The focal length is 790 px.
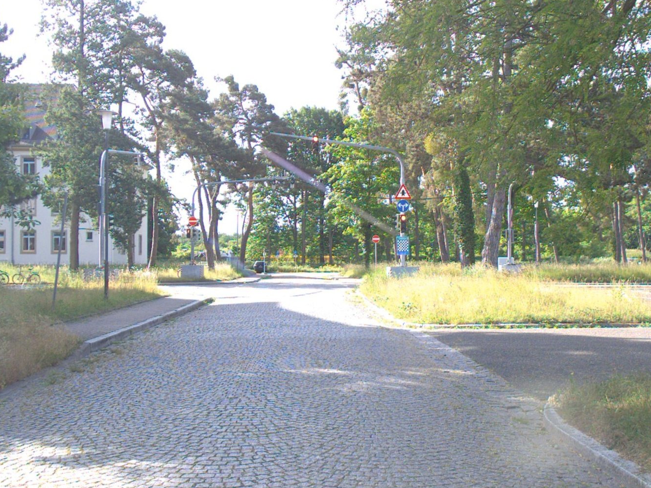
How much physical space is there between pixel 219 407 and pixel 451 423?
2.37m

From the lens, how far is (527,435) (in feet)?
23.8

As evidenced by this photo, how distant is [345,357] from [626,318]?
9.52 m

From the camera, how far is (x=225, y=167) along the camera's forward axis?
59.5 meters

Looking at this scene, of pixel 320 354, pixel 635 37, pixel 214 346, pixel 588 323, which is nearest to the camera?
pixel 635 37

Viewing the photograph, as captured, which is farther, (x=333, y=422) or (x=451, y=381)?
(x=451, y=381)

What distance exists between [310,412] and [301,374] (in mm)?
2714

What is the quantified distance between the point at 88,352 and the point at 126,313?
25.9 ft

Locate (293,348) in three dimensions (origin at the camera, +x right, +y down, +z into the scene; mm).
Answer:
(-537, 1688, 13394)

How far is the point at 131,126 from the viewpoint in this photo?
180 feet

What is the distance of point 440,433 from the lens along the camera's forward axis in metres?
7.07

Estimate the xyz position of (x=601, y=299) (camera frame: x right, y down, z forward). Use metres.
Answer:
(7.02, 1.35, 20.02)

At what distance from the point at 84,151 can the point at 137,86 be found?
17.8 ft

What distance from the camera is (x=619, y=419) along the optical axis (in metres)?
6.78

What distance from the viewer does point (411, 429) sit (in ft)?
23.5

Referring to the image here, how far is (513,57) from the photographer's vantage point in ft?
31.0

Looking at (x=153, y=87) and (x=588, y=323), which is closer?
(x=588, y=323)

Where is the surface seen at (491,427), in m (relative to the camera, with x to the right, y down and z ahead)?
(1.58, 1.67, 7.52)

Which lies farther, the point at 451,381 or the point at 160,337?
the point at 160,337

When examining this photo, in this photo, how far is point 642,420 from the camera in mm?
6483

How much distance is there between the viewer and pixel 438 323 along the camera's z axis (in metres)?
18.9

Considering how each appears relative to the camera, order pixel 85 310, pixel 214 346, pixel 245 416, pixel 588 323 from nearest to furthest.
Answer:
1. pixel 245 416
2. pixel 214 346
3. pixel 588 323
4. pixel 85 310

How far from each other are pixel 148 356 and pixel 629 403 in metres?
7.81
